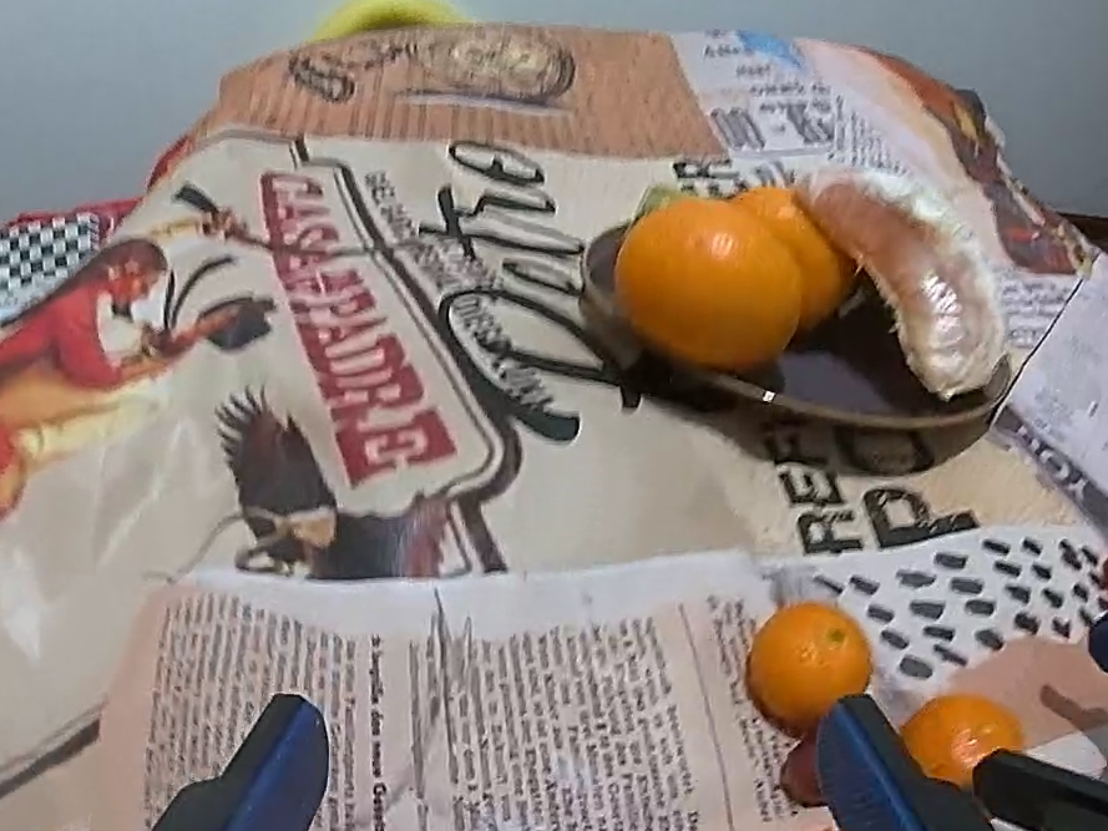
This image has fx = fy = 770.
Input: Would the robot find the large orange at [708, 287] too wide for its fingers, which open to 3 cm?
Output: yes
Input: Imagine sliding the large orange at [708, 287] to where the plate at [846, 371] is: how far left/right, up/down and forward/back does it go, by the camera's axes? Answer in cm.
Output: right: 7.1 cm, down: 1.4 cm, forward: 6.7 cm
